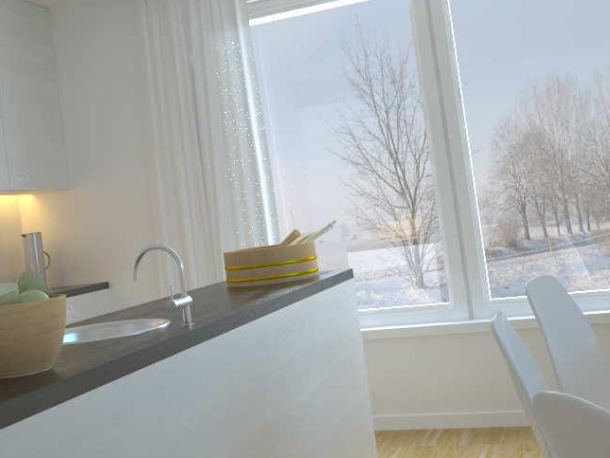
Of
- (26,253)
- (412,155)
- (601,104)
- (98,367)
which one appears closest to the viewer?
(98,367)

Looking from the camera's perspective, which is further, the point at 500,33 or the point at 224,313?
the point at 500,33

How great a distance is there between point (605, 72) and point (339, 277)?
6.33 feet

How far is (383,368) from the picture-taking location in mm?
4624

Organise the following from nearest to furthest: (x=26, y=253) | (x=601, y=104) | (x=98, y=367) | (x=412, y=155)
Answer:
(x=98, y=367) < (x=601, y=104) < (x=412, y=155) < (x=26, y=253)

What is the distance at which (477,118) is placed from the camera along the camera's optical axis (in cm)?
450

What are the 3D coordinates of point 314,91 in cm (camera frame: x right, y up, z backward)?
(6, 78, -475)

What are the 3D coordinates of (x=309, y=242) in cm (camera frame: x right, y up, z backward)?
(2, -5, -336)

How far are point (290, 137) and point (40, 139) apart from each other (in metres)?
1.50

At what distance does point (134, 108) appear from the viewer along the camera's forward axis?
4990 mm

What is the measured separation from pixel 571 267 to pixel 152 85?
2.53m

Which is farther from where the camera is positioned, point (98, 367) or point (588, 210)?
point (588, 210)

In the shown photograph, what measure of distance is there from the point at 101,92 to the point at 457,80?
2131mm

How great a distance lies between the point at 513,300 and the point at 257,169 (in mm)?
1535

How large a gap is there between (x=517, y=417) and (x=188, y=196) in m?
2.14

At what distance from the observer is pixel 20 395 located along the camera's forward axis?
1384mm

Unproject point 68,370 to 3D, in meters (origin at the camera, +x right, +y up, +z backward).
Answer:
(-0.46, -0.27, -1.61)

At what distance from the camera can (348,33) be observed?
184 inches

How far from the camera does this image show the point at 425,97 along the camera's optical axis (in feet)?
15.0

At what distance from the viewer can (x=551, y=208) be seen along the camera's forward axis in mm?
4420

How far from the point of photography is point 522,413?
4416 mm

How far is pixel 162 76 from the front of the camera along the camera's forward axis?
4.87 meters

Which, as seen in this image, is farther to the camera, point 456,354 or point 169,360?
point 456,354
